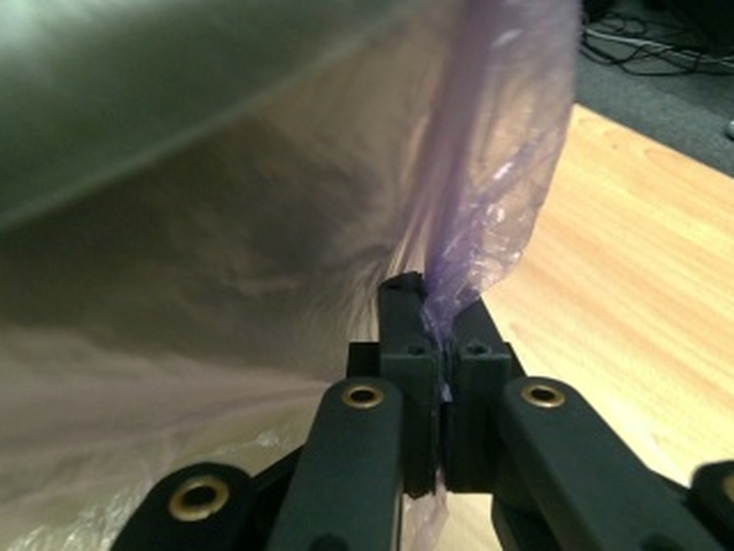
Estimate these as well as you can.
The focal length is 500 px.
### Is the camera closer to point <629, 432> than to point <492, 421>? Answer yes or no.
No

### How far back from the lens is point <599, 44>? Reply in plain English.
The depth is 1.591 meters.

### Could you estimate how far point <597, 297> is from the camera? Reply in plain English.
Somewhere near 0.250 meters.

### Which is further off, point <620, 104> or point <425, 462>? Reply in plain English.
point <620, 104>

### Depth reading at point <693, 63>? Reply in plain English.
Close to 1.510 meters.

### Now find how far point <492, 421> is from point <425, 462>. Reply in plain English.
0.013 meters

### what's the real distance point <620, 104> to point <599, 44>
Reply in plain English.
It's about 0.327 meters.

